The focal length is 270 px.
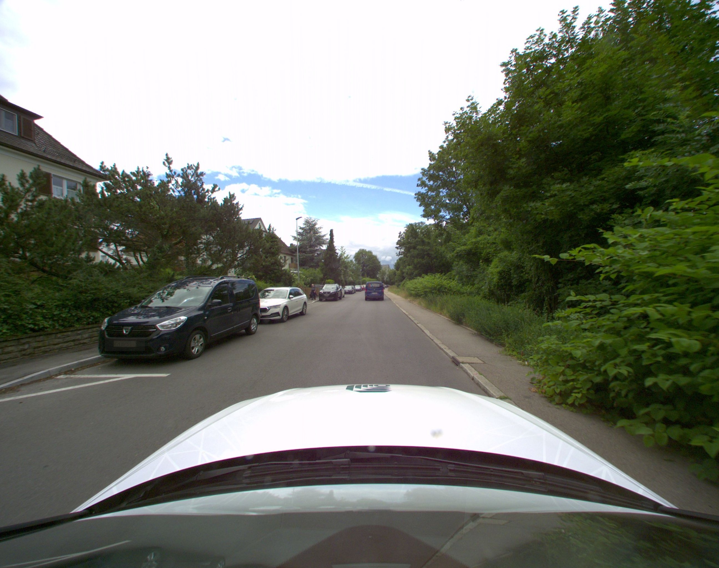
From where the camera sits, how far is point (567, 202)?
245 inches

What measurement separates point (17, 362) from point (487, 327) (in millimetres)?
10111

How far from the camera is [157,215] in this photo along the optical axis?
839cm

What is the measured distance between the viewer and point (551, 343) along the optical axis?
340 cm

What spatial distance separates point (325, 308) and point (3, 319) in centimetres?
1375

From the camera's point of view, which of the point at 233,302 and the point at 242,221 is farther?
the point at 242,221

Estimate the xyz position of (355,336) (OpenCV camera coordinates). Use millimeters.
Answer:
(-270, 1604, 8032)

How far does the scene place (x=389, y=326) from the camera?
9.87m

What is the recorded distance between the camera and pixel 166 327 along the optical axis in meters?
5.31

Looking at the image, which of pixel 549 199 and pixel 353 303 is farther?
pixel 353 303

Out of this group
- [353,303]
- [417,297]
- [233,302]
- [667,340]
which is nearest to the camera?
[667,340]

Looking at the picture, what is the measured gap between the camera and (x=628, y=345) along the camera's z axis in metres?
2.24

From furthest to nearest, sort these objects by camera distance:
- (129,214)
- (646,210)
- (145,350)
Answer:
(129,214) → (145,350) → (646,210)

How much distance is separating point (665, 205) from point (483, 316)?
5504mm

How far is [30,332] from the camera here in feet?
18.2

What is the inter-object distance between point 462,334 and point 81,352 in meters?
9.31

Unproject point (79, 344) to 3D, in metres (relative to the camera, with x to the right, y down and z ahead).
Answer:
(-6.88, 1.47, 6.50)

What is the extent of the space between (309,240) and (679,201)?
202ft

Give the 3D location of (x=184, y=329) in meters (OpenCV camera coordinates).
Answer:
(-3.65, 0.93, 5.45)

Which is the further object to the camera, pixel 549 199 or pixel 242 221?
pixel 242 221

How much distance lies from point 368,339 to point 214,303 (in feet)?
13.1

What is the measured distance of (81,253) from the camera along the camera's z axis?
6910 mm

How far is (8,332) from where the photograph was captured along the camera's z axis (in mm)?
5205
